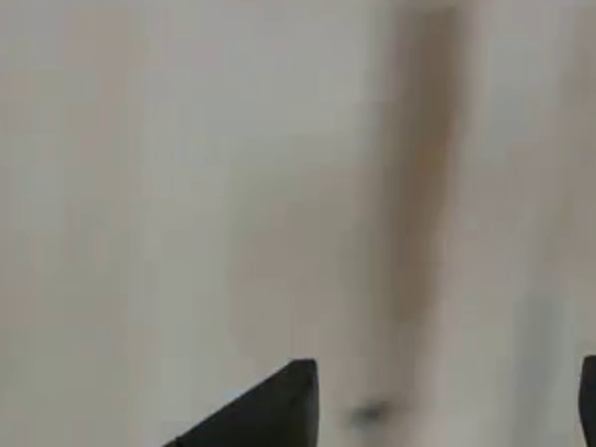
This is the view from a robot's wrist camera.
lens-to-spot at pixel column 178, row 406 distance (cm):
36
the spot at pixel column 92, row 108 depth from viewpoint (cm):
34
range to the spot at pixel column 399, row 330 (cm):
33
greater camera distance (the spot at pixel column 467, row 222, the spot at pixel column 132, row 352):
spot at pixel column 132, row 352
